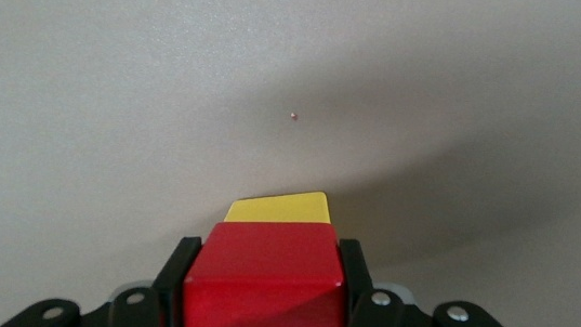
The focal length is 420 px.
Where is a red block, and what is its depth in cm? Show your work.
Position in the image: (260, 287)
Endpoints: (184, 289), (344, 289)
Apparent size = 344 - 184 = 160 px
Real size ≈ 4.6 cm
Distance from the camera = focal length × real size / apparent size = 420 × 4.6 / 160 = 12.1 cm
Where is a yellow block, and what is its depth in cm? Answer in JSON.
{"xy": [278, 208], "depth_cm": 20.3}
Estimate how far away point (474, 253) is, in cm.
22.2
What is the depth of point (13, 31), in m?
0.215
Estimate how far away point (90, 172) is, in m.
0.223
